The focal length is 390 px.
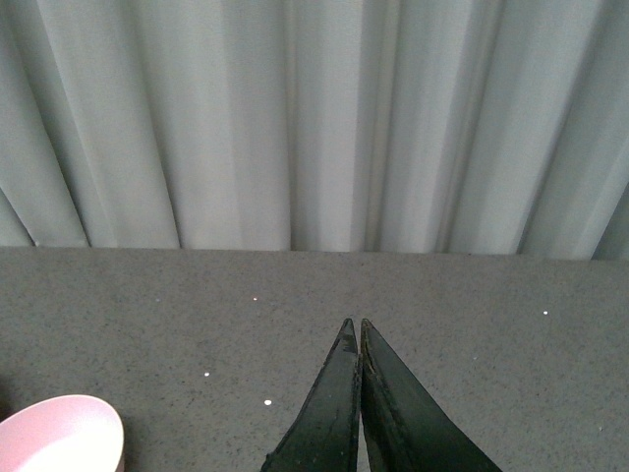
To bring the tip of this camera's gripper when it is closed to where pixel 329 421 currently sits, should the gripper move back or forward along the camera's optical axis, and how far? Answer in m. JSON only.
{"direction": "back", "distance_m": 0.034}

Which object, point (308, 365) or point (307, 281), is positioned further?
point (307, 281)

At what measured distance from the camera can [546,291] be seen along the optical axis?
540 millimetres

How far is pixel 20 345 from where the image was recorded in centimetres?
45.1

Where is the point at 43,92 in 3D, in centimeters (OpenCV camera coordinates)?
(-35.1, -19.2, 50.2)

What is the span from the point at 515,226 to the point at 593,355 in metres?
0.220

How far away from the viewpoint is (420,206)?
0.588m

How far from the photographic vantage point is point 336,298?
0.523 m

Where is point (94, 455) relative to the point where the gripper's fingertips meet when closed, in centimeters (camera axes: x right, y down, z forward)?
(-20.0, 16.5, 23.7)

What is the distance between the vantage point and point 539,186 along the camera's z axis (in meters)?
0.568

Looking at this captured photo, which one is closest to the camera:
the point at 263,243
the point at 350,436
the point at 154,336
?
the point at 350,436

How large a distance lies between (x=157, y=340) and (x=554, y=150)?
59.7cm

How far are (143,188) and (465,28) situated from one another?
1.512 feet

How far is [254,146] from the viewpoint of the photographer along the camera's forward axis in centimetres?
52.1

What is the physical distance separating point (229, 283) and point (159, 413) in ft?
0.663

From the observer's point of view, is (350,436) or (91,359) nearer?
(350,436)

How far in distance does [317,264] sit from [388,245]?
0.448ft

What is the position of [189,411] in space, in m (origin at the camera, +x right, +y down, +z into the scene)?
(-0.123, 0.167, 0.381)

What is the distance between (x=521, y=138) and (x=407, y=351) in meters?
0.329

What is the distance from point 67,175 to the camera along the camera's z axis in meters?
0.565

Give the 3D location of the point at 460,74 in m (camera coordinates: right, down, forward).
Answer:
(0.179, -0.205, 0.479)

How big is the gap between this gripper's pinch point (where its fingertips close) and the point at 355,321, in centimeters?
39.7

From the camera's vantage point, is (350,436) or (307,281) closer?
(350,436)

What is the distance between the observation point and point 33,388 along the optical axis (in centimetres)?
40.3

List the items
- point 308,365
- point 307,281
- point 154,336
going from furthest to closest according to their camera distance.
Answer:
point 307,281 > point 154,336 > point 308,365

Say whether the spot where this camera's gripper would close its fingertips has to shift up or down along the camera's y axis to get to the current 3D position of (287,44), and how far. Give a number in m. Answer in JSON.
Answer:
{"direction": "up", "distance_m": 0.264}

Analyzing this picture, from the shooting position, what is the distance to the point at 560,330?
47.7cm
